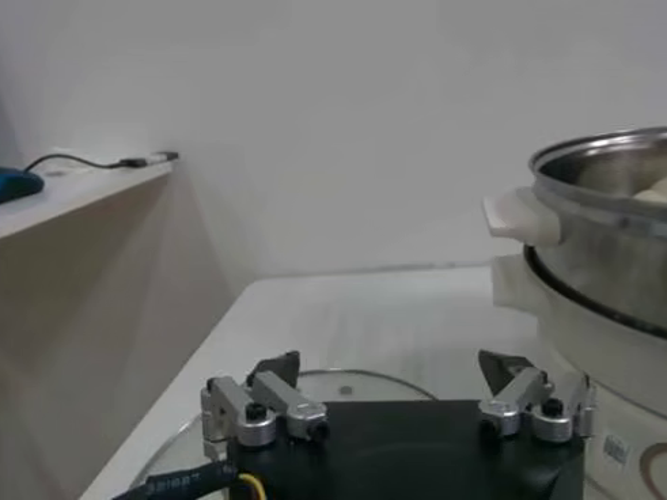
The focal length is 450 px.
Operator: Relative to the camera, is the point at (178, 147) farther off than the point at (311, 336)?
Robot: yep
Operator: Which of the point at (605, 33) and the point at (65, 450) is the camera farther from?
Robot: point at (65, 450)
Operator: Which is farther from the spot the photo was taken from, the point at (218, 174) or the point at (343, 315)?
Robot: point at (218, 174)
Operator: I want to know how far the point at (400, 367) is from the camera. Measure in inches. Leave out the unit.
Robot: 18.8
